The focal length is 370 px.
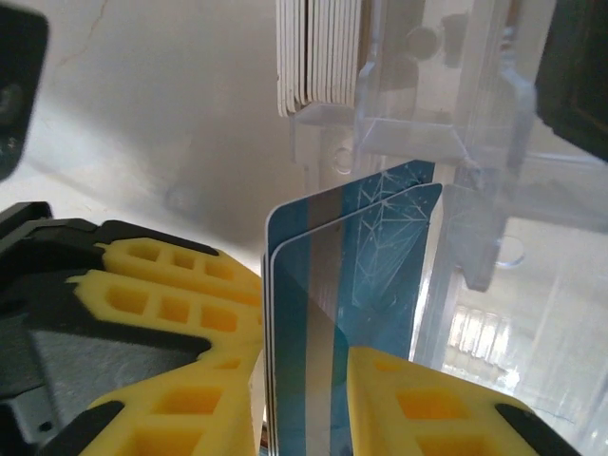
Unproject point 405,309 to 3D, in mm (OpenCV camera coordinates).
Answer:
(32, 25, 116)

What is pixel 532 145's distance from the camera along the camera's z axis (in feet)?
0.34

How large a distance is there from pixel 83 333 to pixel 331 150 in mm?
90

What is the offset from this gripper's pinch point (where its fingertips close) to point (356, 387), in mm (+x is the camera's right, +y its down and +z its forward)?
(10, 0, -15)

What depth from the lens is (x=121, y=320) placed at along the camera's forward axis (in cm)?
8.4

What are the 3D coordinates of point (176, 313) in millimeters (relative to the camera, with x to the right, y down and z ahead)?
(-34, 23, 100)

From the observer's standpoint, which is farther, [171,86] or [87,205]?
[87,205]

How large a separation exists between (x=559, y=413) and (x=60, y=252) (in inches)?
6.76

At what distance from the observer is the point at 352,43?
0.366ft

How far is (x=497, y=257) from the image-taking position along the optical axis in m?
0.12

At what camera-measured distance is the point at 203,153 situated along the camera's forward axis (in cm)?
15.3

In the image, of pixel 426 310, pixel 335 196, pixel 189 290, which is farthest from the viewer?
pixel 426 310

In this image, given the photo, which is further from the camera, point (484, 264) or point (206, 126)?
point (206, 126)

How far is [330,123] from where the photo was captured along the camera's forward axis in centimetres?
12.5

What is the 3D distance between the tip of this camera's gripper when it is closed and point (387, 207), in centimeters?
4.4

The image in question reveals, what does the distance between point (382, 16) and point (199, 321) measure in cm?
9.8

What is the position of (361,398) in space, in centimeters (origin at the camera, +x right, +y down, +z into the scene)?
(1.1, 3.3, 7.2)

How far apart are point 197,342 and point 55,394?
31 millimetres

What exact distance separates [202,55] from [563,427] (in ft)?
0.61

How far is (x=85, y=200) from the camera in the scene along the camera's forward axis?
200 millimetres

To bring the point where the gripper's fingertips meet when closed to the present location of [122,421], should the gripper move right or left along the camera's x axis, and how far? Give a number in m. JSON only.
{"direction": "left", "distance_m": 0.029}

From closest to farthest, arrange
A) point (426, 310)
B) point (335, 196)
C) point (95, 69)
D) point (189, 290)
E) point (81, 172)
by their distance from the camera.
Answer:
point (335, 196), point (189, 290), point (426, 310), point (95, 69), point (81, 172)

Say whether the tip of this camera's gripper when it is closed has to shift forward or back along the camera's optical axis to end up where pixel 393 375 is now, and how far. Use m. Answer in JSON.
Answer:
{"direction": "back", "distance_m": 0.021}

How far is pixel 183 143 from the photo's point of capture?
0.509ft

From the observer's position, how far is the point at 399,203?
0.10 meters

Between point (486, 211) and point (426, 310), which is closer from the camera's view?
point (486, 211)
